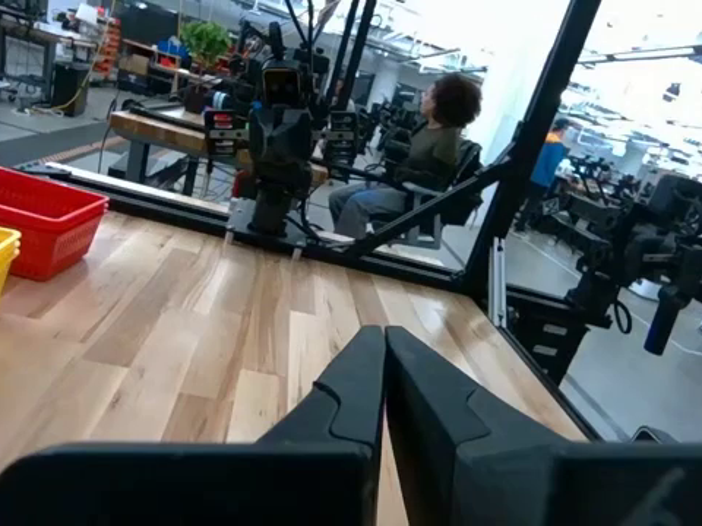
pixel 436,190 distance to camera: 2.941 metres.
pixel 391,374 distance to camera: 0.087 metres.
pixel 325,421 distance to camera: 0.063 metres.
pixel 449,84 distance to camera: 2.789 metres.
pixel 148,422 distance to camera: 0.349 metres.
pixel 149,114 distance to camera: 1.832 metres.
